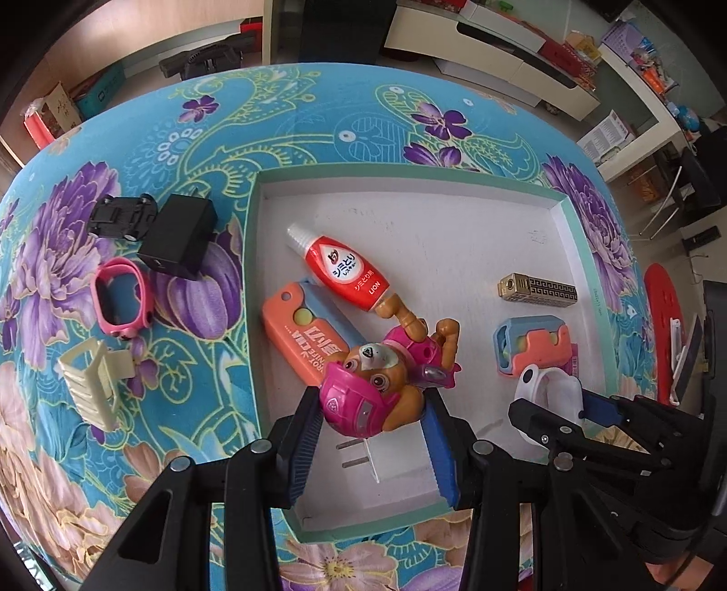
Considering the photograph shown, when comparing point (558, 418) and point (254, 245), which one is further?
point (254, 245)

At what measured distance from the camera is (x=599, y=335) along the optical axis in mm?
204

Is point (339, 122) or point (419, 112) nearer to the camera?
point (339, 122)

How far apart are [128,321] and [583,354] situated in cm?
38.9

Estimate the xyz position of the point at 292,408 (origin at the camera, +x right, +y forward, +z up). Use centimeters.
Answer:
(-4.5, 15.6, -5.3)

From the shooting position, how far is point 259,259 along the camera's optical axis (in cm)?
16.6

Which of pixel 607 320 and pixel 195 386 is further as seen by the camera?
pixel 607 320

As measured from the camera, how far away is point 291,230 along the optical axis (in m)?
0.16

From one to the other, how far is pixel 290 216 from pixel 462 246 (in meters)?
0.13

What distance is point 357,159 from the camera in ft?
0.66

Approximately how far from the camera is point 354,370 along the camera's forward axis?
4.10 inches

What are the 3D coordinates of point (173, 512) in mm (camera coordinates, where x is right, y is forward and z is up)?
(-47, 42, -46)

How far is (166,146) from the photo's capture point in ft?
0.54

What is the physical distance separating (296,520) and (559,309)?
266 mm

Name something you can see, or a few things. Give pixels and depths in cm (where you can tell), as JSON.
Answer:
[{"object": "black toy car", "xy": [120, 218]}, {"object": "pink toy pup", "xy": [377, 387], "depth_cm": 10.4}, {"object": "orange folding knife toy", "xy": [308, 337], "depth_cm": 14.7}, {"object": "pink watch", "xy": [120, 300]}, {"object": "red tube", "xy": [340, 268], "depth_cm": 15.9}, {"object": "black charger", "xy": [179, 241], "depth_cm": 13.9}]

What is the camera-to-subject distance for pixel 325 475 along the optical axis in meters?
0.15

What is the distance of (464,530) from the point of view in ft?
0.53

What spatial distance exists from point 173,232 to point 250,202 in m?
0.06
